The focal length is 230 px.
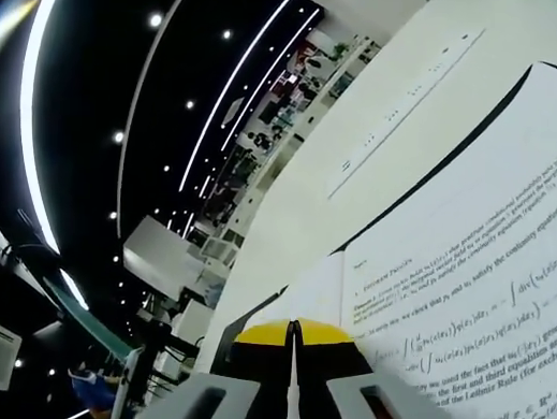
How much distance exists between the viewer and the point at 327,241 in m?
0.20

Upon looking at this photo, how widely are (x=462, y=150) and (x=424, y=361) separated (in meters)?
0.11

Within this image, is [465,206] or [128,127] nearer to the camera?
[465,206]

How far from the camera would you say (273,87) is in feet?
14.74

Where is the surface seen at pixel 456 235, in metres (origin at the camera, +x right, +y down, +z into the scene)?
(0.069, 0.009, 0.068)

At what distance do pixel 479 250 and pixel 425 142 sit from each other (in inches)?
4.30

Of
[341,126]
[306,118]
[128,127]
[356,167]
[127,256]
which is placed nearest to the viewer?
[356,167]

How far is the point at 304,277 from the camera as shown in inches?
7.14

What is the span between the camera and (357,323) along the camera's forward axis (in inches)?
3.63

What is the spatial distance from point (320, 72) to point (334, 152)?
4.16 meters

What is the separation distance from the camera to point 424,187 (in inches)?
4.11

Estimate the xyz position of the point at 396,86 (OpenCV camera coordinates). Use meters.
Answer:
(0.162, -0.176, 0.254)

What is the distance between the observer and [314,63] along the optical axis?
3.60 meters

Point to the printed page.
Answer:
(507,314)

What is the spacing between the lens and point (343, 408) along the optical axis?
4.1cm

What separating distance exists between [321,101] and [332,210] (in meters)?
2.05

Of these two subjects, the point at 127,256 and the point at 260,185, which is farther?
the point at 127,256

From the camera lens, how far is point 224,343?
290mm
